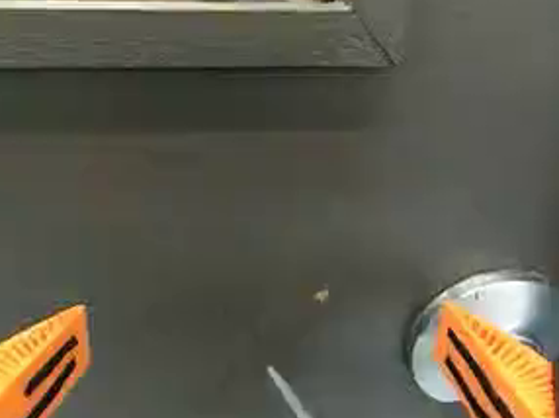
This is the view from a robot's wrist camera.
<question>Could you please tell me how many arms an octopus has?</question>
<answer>An octopus has eight arms.</answer>
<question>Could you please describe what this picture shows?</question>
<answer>It shows two gripper fingers above a dark surface, with a shiny round object at the lower right, part of a framed item at the top, a thin pale object at the bottom and a tiny speck near it.</answer>
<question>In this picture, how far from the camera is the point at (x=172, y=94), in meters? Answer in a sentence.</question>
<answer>I'd estimate 0.180m.</answer>
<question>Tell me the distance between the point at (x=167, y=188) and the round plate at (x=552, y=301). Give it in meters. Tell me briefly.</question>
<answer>0.196m</answer>
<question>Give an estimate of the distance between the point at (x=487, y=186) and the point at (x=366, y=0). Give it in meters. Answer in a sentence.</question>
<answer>The distance is about 0.101m.</answer>
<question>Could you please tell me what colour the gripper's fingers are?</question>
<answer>The gripper's fingers are orange with black slots.</answer>
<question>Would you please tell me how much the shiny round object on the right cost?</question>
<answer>I'm afraid I can't tell its price from the photo.</answer>
